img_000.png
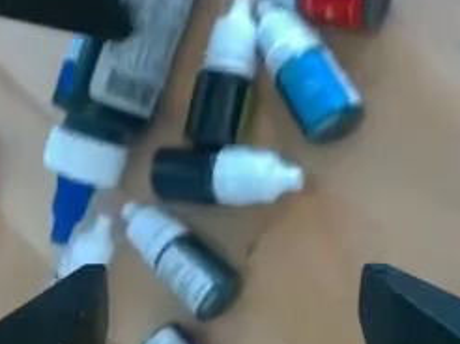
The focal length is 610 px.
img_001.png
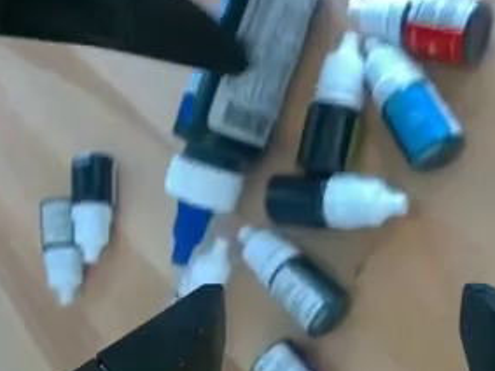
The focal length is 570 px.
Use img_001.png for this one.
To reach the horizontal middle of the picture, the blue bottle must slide left.
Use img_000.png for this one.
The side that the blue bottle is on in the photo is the right.
